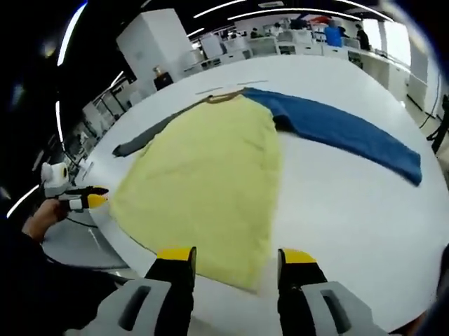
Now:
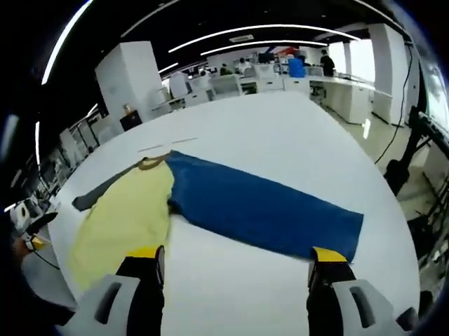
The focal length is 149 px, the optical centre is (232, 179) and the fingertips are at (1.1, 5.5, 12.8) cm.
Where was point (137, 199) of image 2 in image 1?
[219, 124]
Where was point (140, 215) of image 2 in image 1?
[231, 136]
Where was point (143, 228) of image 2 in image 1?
[242, 146]
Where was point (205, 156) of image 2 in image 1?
[287, 93]
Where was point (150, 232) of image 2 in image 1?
[253, 147]
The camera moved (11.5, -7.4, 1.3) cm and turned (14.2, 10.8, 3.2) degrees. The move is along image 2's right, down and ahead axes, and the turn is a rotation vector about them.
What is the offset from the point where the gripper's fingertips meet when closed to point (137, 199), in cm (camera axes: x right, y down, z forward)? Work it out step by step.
Same point in image 1: (219, 124)
Lens distortion: too large to triangulate
Depth by eye ≈ 25.7 cm
Right of the camera ≈ -19.3 cm
Down from the camera ≈ 4.1 cm
Offset = (right, down, depth) − fingertips = (-19.3, 4.1, 25.7) − (1.1, 5.5, 12.8) = (-20.4, -1.4, 12.9) cm
Between the fingers? no
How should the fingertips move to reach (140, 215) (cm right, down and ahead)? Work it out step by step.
Same point in image 1: (231, 136)
Lens distortion: too large to triangulate
Depth by eye ≈ 22.4 cm
Right of the camera ≈ -16.3 cm
Down from the camera ≈ 6.5 cm
Offset = (right, down, depth) − fingertips = (-16.3, 6.5, 22.4) − (1.1, 5.5, 12.8) = (-17.4, 1.0, 9.6) cm
Between the fingers? no
